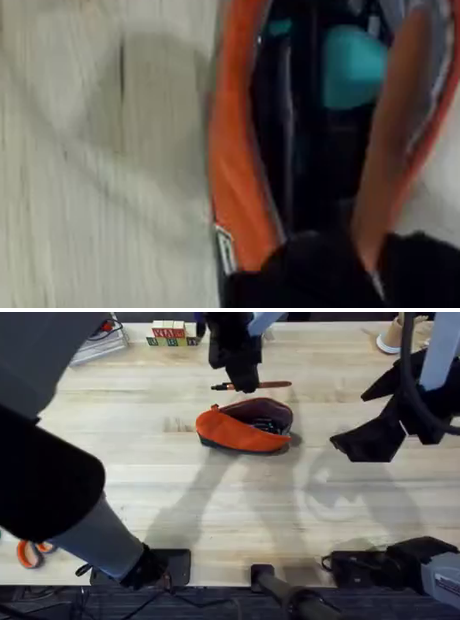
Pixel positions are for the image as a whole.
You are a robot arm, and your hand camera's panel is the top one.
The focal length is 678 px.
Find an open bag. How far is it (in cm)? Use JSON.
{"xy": [337, 77], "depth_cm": 34.1}
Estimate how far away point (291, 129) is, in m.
0.345
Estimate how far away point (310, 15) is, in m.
0.336
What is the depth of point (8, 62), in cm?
37.4
